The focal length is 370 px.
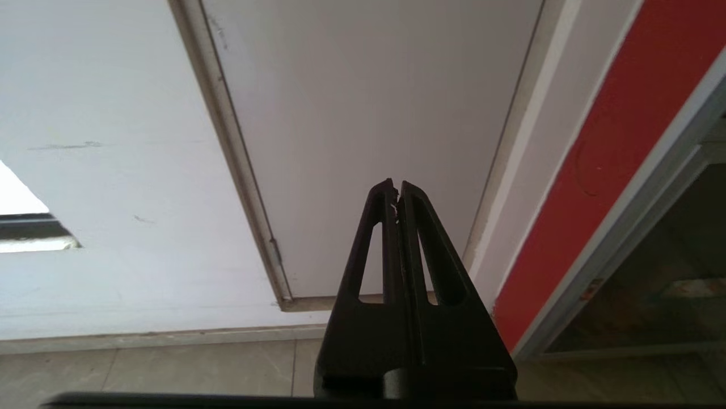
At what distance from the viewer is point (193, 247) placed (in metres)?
0.910

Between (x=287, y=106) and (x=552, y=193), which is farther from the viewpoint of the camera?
(x=552, y=193)

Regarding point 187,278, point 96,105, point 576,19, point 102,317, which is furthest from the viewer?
point 102,317

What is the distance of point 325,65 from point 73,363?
51.64 inches

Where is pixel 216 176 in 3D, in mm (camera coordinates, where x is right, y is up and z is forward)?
(-297, 69, 756)

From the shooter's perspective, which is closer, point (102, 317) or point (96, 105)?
point (96, 105)

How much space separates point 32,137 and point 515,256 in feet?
3.540

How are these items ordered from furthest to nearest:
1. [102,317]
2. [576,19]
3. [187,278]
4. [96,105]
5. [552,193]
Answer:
[102,317]
[187,278]
[552,193]
[96,105]
[576,19]

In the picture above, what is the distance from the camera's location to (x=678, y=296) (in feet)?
2.647

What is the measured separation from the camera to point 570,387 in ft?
3.421

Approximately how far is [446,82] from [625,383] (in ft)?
3.329

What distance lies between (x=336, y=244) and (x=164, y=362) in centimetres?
73.1

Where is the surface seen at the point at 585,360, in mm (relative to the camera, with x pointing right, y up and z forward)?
(663, -442, 1088)

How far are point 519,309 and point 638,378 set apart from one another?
17.78 inches

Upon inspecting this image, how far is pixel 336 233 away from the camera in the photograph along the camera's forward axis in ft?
3.078

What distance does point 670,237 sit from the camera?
64.5 cm

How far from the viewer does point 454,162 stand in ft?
2.590

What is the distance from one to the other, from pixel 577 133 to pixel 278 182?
23.94 inches

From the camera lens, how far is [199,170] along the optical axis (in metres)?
0.743

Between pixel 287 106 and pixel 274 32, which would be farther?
pixel 287 106

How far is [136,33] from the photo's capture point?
55.8 cm

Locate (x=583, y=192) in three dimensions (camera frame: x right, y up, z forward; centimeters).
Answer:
(41.4, 3.4, 68.8)

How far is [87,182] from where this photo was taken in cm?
75.7
